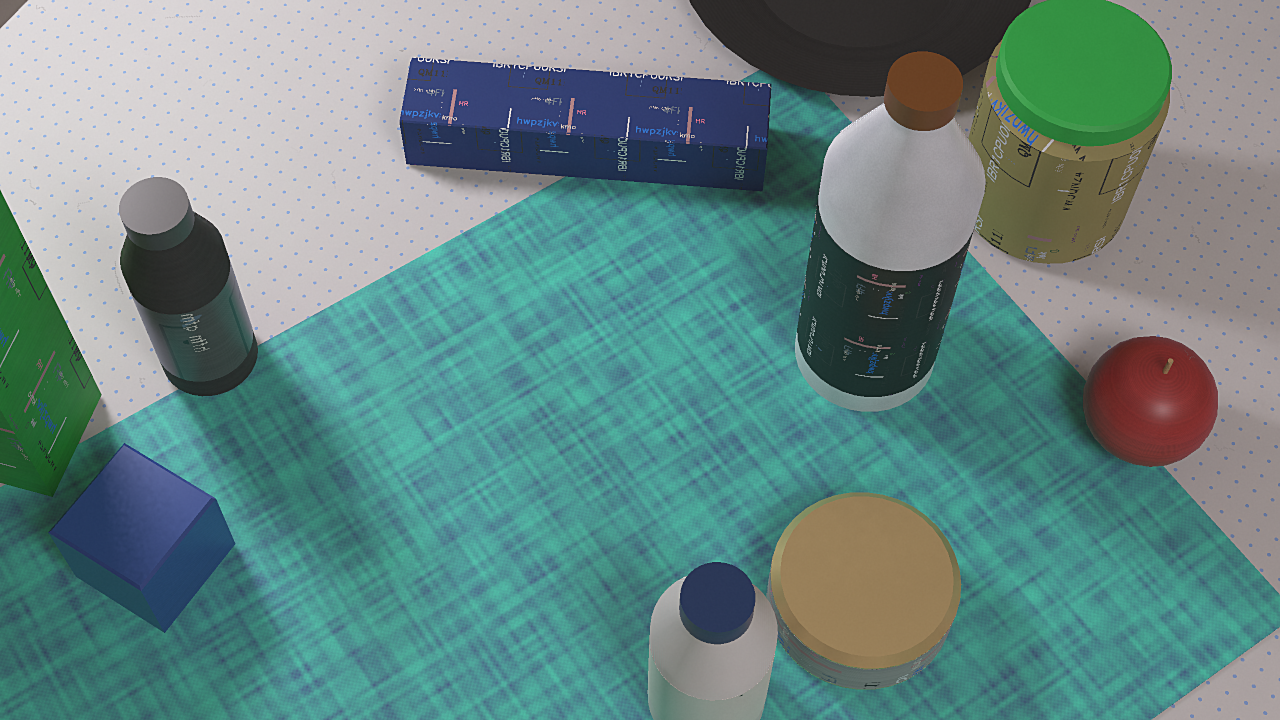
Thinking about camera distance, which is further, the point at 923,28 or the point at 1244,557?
the point at 923,28

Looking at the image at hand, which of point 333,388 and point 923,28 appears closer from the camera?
point 333,388

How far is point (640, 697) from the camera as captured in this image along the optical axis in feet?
2.808

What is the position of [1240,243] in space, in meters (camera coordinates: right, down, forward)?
(0.308, -0.060, 0.980)

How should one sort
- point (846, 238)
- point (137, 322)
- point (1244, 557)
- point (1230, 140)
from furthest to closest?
point (1230, 140), point (137, 322), point (1244, 557), point (846, 238)

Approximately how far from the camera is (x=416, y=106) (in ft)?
3.179

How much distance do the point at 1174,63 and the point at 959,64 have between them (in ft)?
0.402

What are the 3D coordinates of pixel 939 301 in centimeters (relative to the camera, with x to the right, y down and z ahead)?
(13.4, -2.6, 85.3)

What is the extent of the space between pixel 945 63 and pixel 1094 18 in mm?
175

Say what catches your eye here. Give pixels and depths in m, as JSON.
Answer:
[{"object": "box", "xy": [586, 124], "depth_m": 0.964}, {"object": "cube", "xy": [143, 537], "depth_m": 0.835}]

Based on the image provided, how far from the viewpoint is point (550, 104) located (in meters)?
0.970

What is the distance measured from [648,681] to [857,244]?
210 millimetres

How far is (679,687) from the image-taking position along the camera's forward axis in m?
0.783

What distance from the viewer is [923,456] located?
91.7 centimetres

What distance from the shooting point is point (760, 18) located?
3.403ft

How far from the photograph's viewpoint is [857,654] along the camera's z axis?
83.0 cm

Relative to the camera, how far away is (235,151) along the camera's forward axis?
1002 mm

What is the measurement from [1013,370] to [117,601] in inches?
17.36
